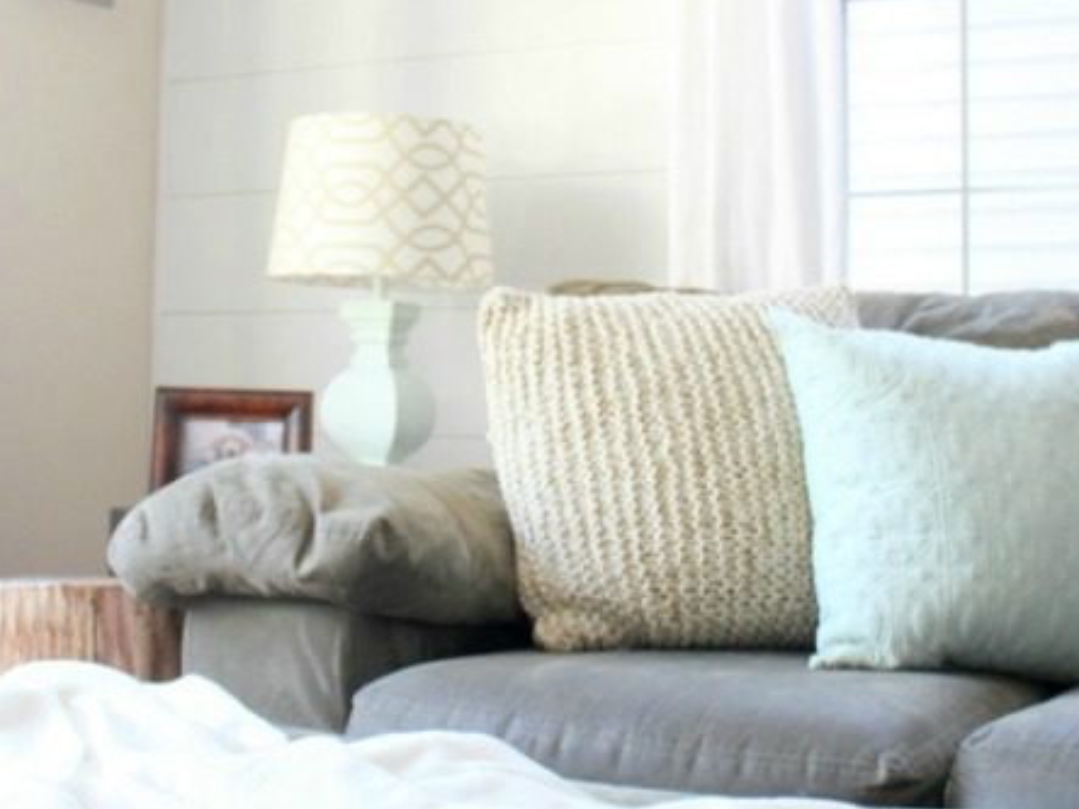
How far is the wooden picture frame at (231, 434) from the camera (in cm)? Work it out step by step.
Edge pixels: (152, 438), (312, 442)
Actual size ≈ 31.6 cm
Size in pixels = sqrt((312 - 152)^2 + (442 - 438)^2) = 160 px
Focal length ≈ 1940 px
Depth = focal length * actual size / size in pixels = 1940 * 31.6 / 160 = 383.1 cm
